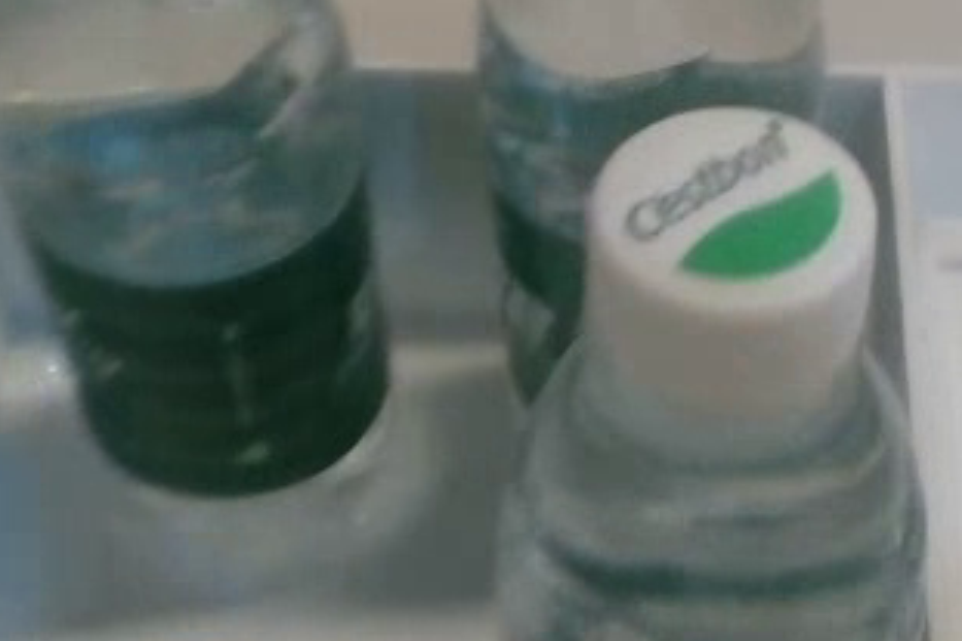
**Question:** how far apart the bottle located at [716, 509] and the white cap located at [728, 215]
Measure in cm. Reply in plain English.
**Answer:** Measured point to point, the bottle located at [716, 509] and the white cap located at [728, 215] are 4.0 cm apart.

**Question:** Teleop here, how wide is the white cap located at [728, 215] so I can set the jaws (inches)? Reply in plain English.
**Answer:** The white cap located at [728, 215] is approximately 1.2 in in width.

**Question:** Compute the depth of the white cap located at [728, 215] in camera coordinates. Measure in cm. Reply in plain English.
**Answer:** The depth of the white cap located at [728, 215] is 20.0 cm.

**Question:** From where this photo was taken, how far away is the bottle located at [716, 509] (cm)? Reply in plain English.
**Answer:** From where the picture was taken, the bottle located at [716, 509] is about 22.3 cm away.

